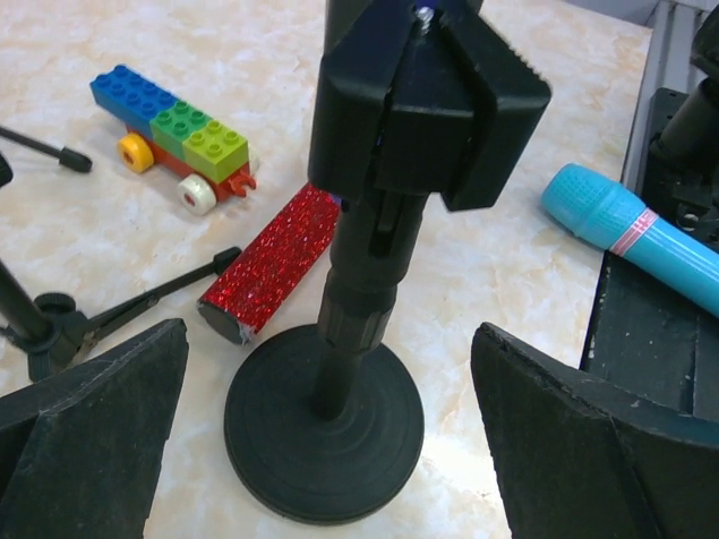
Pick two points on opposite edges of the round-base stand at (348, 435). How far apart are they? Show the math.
Real size ≈ 10.7 cm
Endpoints: (226, 400), (418, 455)
Size in pixels = sqrt((418 - 226)^2 + (455 - 400)^2) = 200 px
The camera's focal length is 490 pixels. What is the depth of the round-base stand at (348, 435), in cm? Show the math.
Depth = focal length * real size / size in pixels = 490 * 10.7 / 200 = 26.2 cm
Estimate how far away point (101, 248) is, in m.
0.330
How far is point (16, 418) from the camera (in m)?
0.076
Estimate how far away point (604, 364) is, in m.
0.307
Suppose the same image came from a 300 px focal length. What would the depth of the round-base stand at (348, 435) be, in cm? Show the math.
Depth = focal length * real size / size in pixels = 300 * 10.7 / 200 = 16.1 cm
